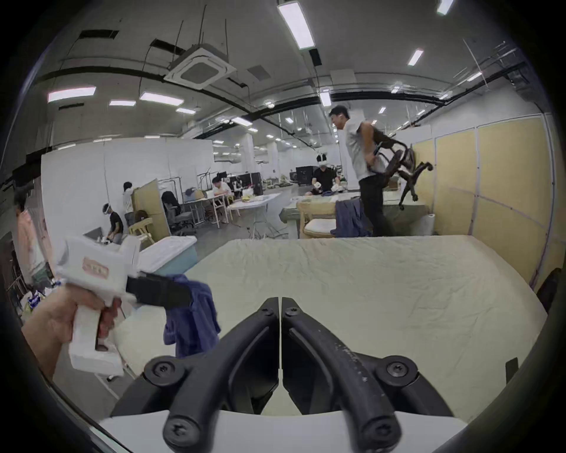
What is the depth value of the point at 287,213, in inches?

91.4 inches

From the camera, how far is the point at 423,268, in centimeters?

60.3 centimeters

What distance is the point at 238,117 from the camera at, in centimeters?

531.6 centimeters

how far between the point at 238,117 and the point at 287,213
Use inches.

207.5 inches

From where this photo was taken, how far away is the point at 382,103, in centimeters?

501.9 centimeters

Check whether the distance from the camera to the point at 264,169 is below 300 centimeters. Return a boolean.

False

